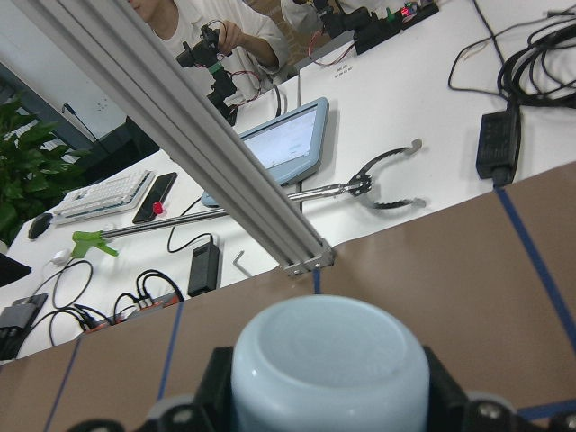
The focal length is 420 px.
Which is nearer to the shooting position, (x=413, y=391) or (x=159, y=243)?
(x=413, y=391)

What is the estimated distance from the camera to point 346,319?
13.8cm

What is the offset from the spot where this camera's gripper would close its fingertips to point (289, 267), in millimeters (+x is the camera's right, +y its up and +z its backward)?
(-12, -10, -385)

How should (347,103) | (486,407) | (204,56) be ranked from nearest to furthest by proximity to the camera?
(486,407) → (347,103) → (204,56)

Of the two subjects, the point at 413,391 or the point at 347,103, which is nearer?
the point at 413,391

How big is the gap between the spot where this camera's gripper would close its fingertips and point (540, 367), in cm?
29.3

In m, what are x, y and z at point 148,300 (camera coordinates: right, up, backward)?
(-0.263, -0.157, -0.782)

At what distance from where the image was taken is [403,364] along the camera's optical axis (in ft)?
0.397

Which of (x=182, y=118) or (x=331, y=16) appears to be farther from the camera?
(x=331, y=16)

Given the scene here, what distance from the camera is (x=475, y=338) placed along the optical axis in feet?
1.313

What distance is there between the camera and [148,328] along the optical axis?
67.1 cm

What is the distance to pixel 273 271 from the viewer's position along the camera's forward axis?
59.2 cm

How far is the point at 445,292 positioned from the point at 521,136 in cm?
30.8

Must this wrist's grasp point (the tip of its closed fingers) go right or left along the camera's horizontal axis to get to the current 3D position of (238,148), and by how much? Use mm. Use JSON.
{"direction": "left", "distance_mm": 62}

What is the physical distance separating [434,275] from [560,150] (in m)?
0.274

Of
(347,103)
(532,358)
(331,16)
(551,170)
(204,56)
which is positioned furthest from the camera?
(204,56)

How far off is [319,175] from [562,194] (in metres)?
0.431

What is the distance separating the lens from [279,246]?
0.517 m

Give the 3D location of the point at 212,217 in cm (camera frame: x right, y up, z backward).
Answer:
(-15.1, -0.3, -82.3)

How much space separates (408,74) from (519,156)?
33.9 centimetres

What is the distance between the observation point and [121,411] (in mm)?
589

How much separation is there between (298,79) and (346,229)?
1.842ft

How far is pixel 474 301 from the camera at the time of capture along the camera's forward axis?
0.423 meters

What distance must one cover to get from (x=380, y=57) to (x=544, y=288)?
0.696m

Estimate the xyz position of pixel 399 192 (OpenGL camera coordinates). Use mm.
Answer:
(174, 38, -666)

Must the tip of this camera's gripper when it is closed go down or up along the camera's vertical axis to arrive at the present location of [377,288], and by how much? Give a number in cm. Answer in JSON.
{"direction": "down", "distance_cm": 2.7}

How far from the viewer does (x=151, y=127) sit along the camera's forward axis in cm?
38.9
